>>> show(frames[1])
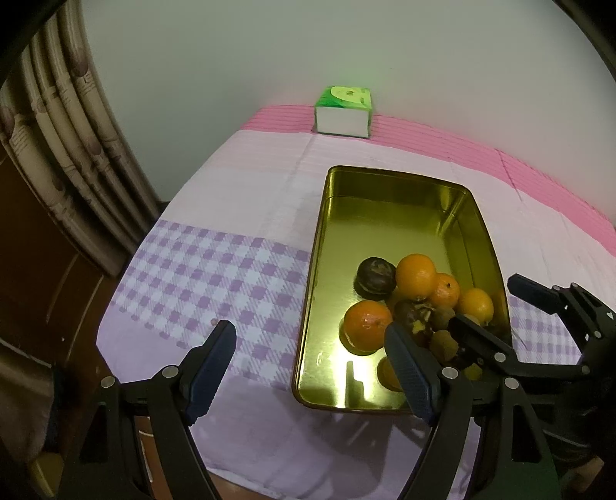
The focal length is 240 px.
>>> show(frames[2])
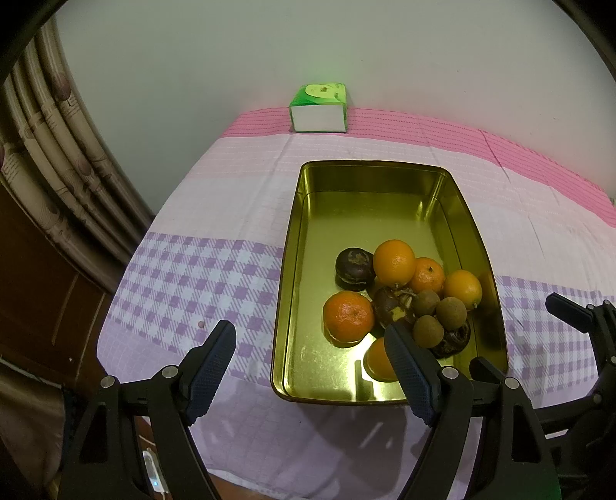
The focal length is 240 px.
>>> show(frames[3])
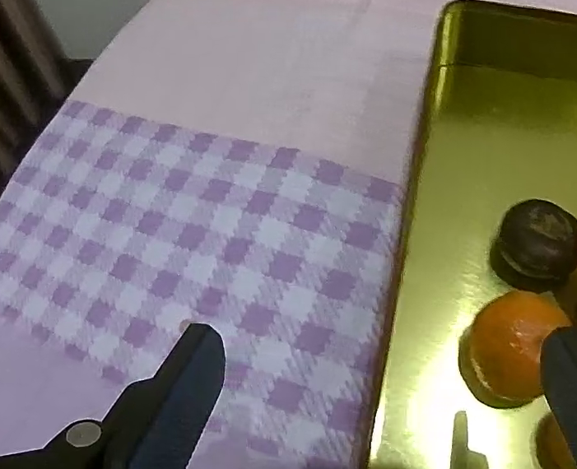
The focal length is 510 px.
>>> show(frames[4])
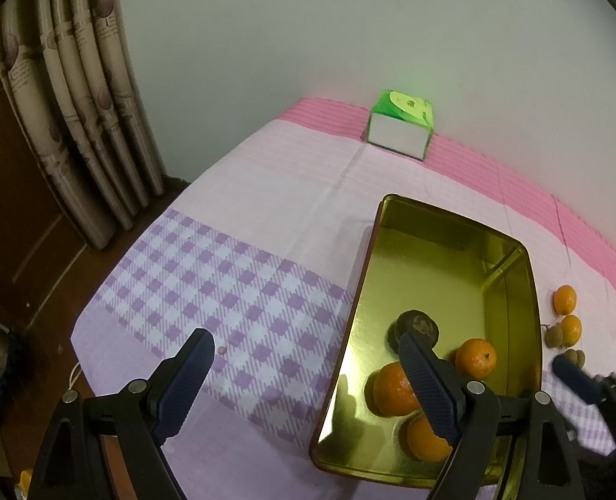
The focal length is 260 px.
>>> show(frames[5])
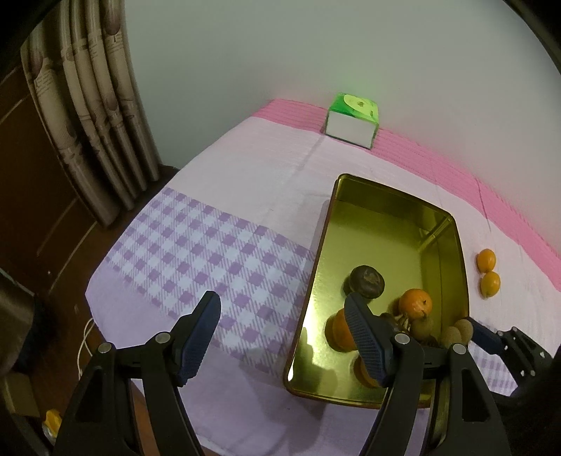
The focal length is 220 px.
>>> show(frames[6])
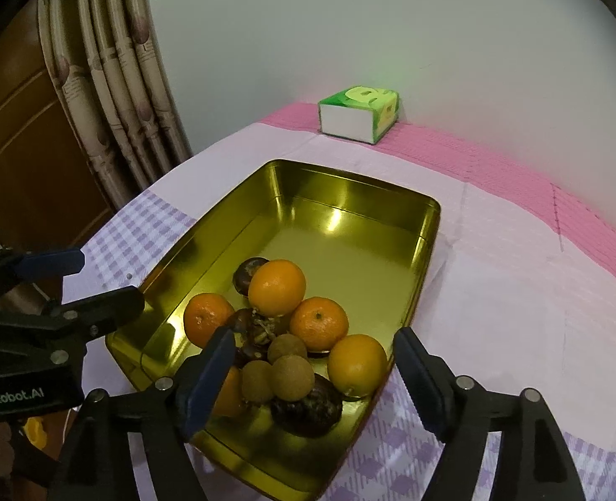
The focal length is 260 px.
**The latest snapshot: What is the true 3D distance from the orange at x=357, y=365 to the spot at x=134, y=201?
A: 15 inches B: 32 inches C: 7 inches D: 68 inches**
A

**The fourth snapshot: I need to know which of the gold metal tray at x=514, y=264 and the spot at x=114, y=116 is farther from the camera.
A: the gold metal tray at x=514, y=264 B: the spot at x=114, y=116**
B

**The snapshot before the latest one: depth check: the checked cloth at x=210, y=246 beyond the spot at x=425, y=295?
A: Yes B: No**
A

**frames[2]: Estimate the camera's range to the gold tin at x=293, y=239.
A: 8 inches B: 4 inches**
A

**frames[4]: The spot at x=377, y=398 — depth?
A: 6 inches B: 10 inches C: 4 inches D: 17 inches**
A

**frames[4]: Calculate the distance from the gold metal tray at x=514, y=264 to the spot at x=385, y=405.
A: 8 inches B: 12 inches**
A

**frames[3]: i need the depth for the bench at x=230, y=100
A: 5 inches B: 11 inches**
B

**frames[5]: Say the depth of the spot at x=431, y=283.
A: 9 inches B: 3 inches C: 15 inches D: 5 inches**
A

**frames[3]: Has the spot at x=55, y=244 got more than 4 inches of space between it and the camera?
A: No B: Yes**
B

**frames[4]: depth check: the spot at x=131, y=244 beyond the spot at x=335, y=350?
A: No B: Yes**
B

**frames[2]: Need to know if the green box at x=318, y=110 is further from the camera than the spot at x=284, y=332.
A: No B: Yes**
B

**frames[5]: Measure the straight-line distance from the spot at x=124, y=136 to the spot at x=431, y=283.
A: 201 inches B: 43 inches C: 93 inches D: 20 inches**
B

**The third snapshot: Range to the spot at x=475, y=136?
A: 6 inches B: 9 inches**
B

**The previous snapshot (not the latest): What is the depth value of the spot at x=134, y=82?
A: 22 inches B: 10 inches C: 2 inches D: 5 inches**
A

